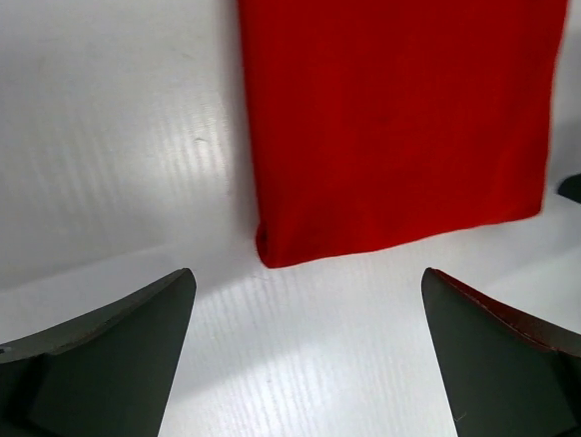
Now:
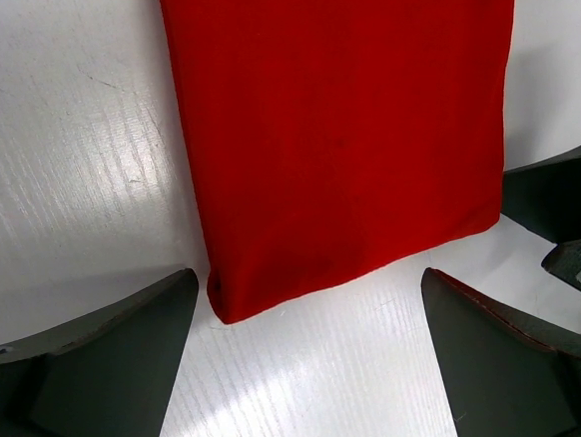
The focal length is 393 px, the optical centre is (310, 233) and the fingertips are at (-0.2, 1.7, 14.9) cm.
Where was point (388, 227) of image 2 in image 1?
[424, 203]
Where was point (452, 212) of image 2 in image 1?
[490, 196]
